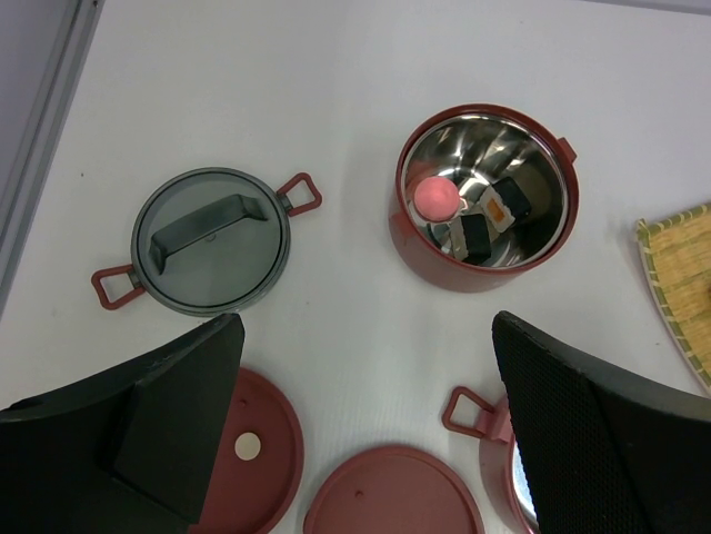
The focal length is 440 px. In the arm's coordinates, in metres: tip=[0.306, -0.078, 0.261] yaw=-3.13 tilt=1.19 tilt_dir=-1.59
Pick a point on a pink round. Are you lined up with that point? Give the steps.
Pink round: at (436, 198)
Where the gripper would land if lowered vertically: (347, 376)
Gap right in the picture ≈ 0.083 m
Gap up in the picture ≈ 0.166 m
Picture right, in the arm's axes = (cos(yaw), sin(yaw)) = (cos(-3.13), sin(-3.13)) = (-1.000, -0.012)
Picture up, in the arm's axes = (-sin(yaw), cos(yaw)) = (0.012, -1.000)
Move = gap right · picture right + gap up · picture up = 0.083 · (-1.000, -0.012) + 0.166 · (0.012, -1.000) = (-0.081, -0.167) m
Target = tip + move = (0.306, -0.078) + (-0.081, -0.167) = (0.225, -0.245) m
Distance to move = √((-0.081)² + (-0.167)²) = 0.186 m
Lined up (within 0.02 m)? 0.186 ≥ 0.02, so no
